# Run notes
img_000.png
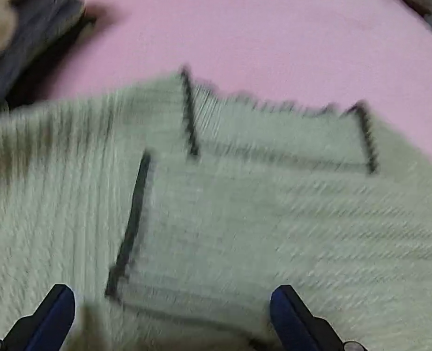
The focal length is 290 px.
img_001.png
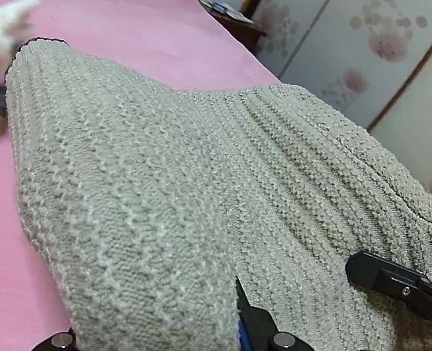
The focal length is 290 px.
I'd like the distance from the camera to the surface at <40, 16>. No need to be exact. The distance from the camera to the surface at <40, 16> comes out to 25 inches.
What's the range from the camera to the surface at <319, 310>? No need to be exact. Relative to the camera, the surface at <319, 310> sits at a depth of 6 inches.
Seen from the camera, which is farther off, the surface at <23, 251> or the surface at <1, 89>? Of the surface at <23, 251> and the surface at <1, 89>, the more distant from the viewpoint is the surface at <1, 89>.
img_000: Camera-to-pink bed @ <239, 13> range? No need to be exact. The camera sees the pink bed @ <239, 13> at a depth of 13 inches.
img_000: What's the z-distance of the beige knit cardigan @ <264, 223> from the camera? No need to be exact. The camera sees the beige knit cardigan @ <264, 223> at a depth of 6 inches.
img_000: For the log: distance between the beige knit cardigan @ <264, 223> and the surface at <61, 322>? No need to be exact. A string stretched from the beige knit cardigan @ <264, 223> to the surface at <61, 322> would measure 4 inches.
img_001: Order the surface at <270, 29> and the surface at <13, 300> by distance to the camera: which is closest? Of the surface at <270, 29> and the surface at <13, 300>, the shallower in depth is the surface at <13, 300>.
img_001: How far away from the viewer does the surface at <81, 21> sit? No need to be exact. The camera is separated from the surface at <81, 21> by 27 inches.
